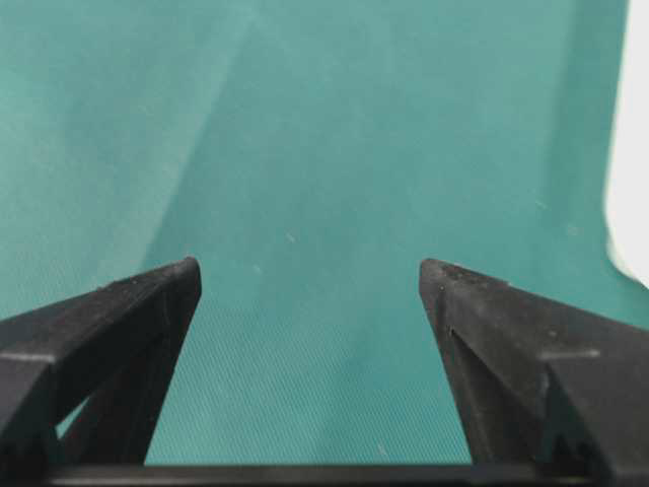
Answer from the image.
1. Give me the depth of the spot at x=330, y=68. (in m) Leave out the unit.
0.299
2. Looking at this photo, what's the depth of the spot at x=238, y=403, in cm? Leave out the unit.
24.1
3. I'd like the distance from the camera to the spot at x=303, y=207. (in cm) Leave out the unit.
27.3
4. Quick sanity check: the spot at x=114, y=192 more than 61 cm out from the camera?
No.
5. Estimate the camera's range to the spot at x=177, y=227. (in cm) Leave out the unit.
25.9
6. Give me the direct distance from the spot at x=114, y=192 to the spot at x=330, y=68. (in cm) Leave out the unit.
11.2
